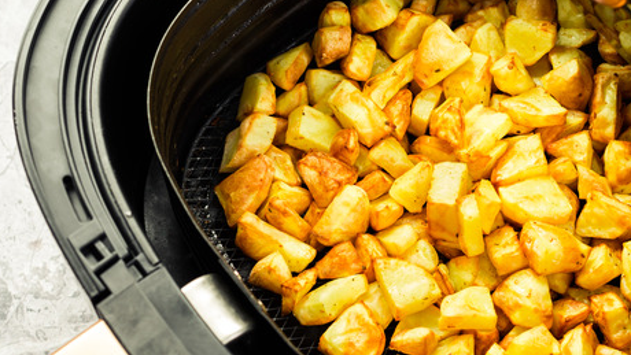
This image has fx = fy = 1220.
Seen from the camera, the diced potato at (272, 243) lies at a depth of 48.6 cm.
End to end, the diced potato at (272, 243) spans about 3.3 cm.
